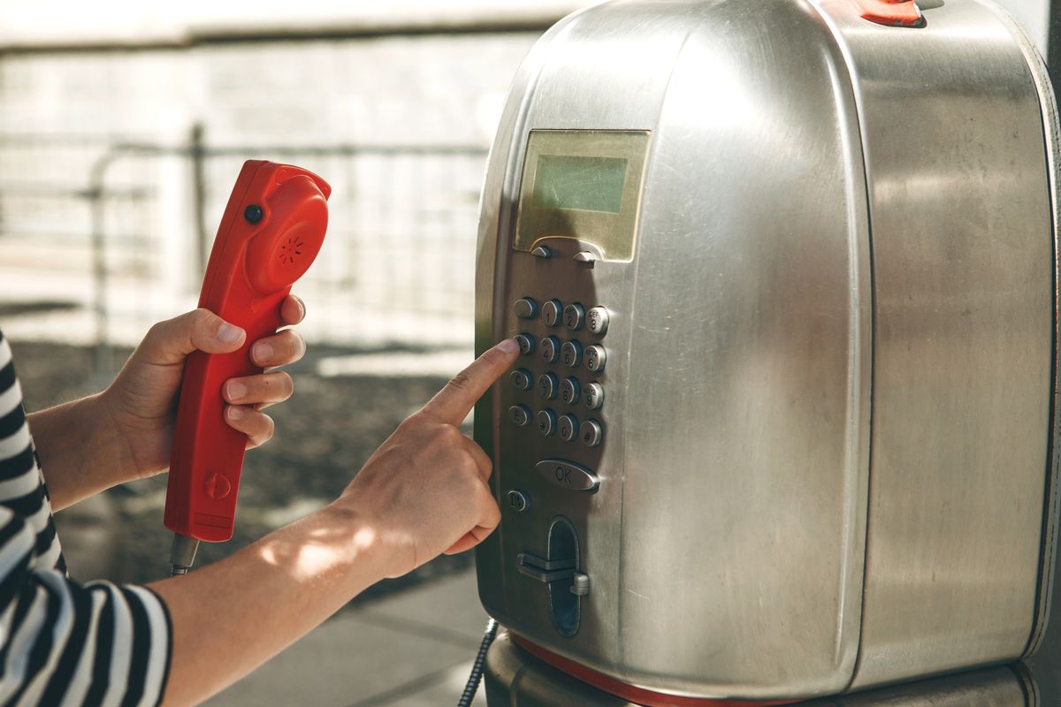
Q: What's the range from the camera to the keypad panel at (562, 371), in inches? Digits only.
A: 43.3
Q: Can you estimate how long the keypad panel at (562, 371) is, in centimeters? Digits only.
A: 8.5
